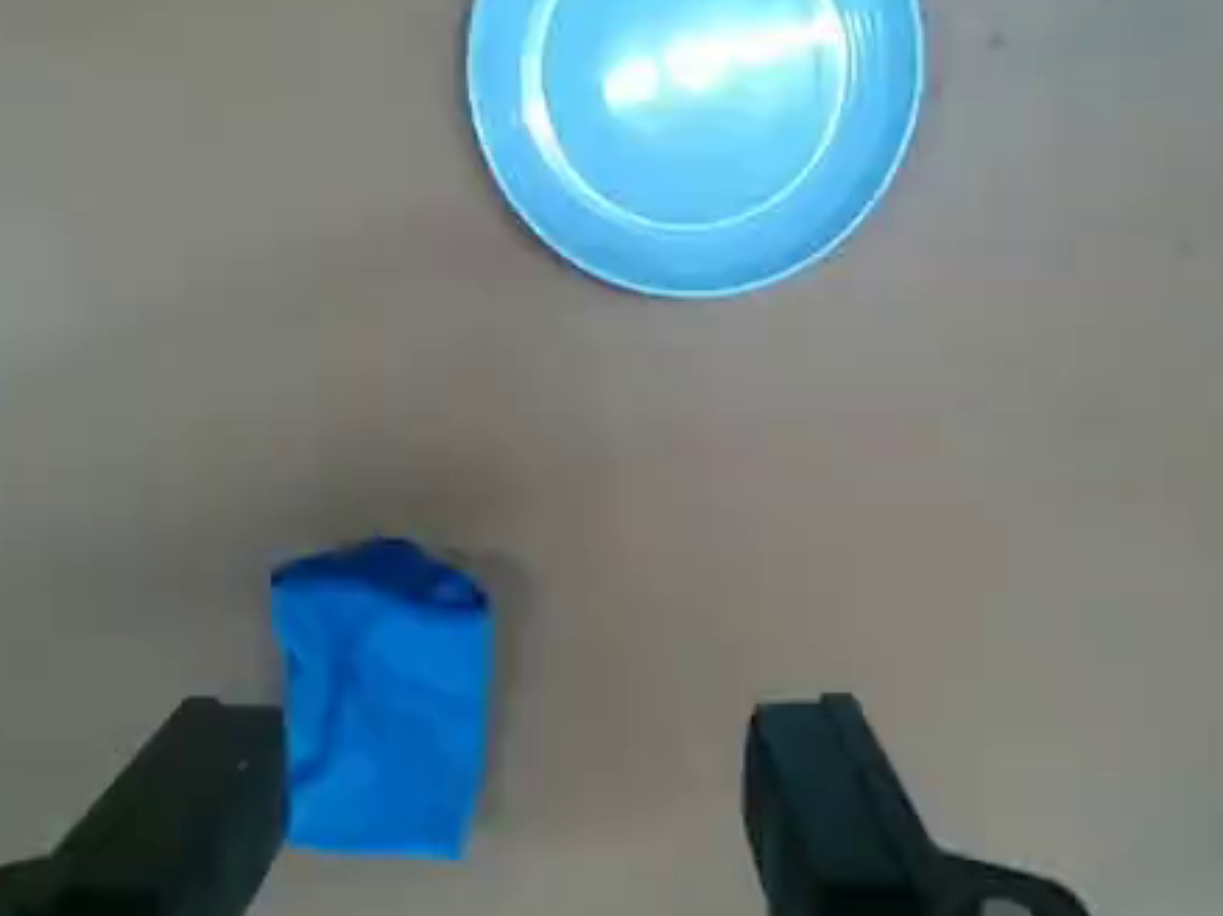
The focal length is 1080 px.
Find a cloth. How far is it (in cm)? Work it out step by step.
Pixel: (383, 699)
Edge pixels: (382, 537), (382, 855)
Apparent size = 855 - 537 = 318 px
Real size ≈ 15.3 cm
Distance from the camera = focal length · real size / apparent size = 1080 · 15.3 / 318 = 52.0 cm
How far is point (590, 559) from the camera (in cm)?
53.5
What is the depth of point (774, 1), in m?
0.479
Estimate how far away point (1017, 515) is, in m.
0.538
